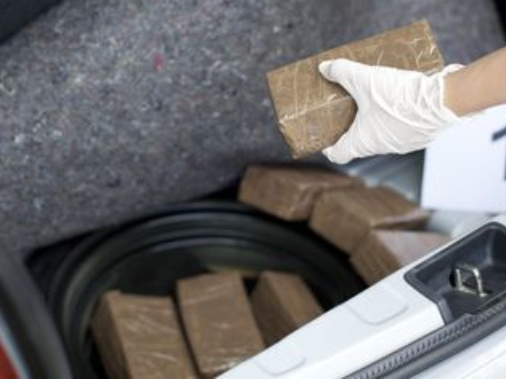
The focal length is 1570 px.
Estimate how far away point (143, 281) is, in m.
1.956
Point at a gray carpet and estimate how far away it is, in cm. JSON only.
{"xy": [180, 66], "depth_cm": 193.8}
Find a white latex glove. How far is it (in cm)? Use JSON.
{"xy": [389, 110], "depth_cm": 169.8}
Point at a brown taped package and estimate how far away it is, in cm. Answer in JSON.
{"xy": [328, 100], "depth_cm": 177.0}
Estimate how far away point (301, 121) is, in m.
1.759
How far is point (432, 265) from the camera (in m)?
1.550
